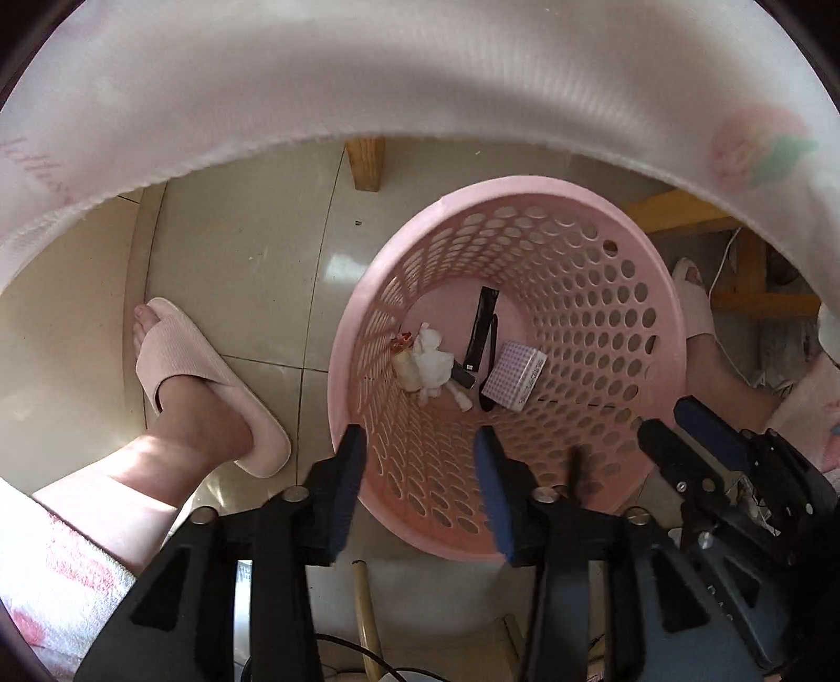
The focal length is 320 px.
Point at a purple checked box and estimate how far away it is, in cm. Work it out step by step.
Pixel: (515, 375)
Edges: (500, 405), (528, 346)
Apparent size = √((528 - 500)² + (405 - 346)²) = 65 px
Physical size ≈ 7.5 cm
Distance = focal length · physical size / apparent size = 320 · 7.5 / 65 = 36.9 cm
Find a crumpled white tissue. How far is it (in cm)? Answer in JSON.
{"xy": [433, 362], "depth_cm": 37.0}
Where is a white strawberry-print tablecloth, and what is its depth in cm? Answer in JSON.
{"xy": [420, 79], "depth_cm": 3.5}
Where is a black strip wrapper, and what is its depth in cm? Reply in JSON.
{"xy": [481, 331], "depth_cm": 37.9}
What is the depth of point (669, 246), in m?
0.390
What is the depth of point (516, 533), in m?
0.068
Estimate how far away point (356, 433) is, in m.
0.114
